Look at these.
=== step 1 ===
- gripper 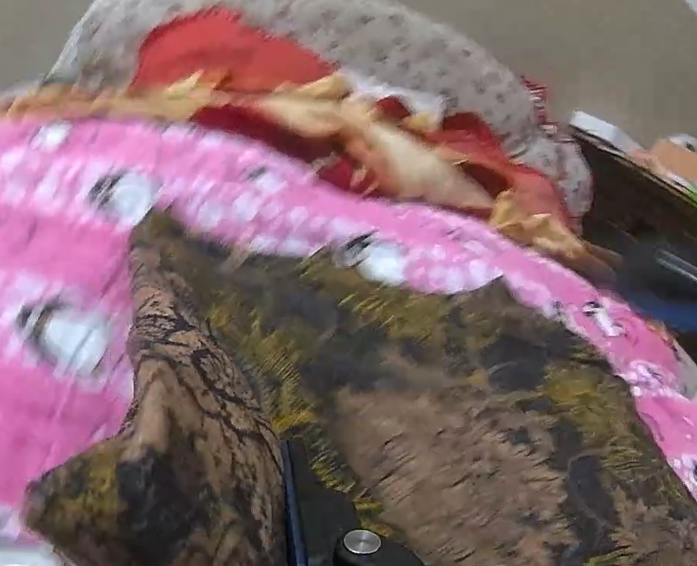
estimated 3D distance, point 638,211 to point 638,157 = 247 millimeters
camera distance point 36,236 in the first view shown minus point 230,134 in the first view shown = -177 millimeters
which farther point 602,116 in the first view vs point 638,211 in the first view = point 602,116 in the first view
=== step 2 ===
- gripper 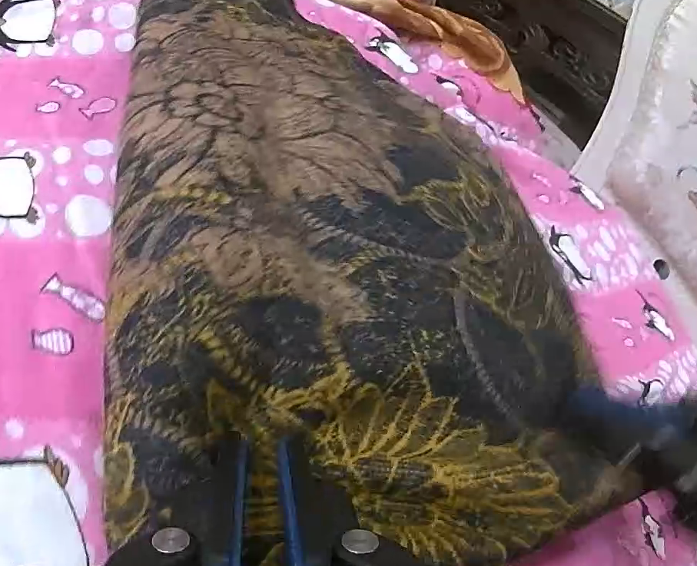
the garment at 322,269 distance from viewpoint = 144 millimeters
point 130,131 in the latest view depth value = 153 millimeters
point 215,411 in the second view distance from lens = 109 millimeters
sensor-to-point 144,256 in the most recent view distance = 127 millimeters
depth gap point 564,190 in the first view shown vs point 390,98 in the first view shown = 553 millimeters
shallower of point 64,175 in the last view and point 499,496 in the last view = point 499,496 in the last view
